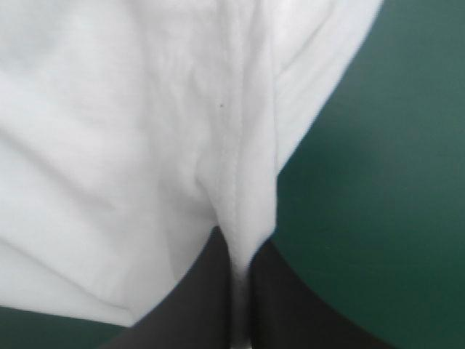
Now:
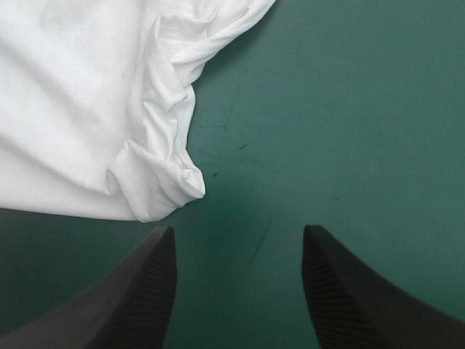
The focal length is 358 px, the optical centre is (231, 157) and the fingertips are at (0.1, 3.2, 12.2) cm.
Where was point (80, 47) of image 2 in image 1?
[61, 93]
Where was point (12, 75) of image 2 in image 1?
out of view
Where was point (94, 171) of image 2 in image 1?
[113, 277]
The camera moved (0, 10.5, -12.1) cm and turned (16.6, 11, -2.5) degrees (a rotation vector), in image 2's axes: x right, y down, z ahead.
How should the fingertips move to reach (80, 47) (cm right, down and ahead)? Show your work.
In image 1: (61, 93)
Lens distortion: small
With the camera's turn undone = (61, 93) rotated by (-16.6, -11, 2.5) degrees = (-29, 187)
Parallax in y = 187 − 47 = 140 px
Pixels from centre = 187 − 157 = 30 px
Depth = (focal length × move down − pixels from centre × move ahead) / parallax = (358 × 10.5 − 30 × (-12.1)) / 140 = (3759 − (-363)) / 140 = 4122 / 140 = 29.4 cm
Right of the camera ≈ -12.3 cm
Down from the camera ≈ -8.9 cm
Offset = (right, down, depth) − fingertips = (-12.3, -8.9, 29.4) − (0.1, 3.2, 12.2) = (-12.4, -12.1, 17.2) cm
Between the fingers? no
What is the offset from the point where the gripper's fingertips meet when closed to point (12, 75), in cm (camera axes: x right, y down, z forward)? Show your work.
In image 1: out of view, so can't triangulate
Depth by eye ≈ 28.7 cm
Right of the camera ≈ -17.3 cm
Down from the camera ≈ -6.5 cm
Offset = (right, down, depth) − fingertips = (-17.3, -6.5, 28.7) − (0.1, 3.2, 12.2) = (-17.4, -9.7, 16.5) cm
Between the fingers? no
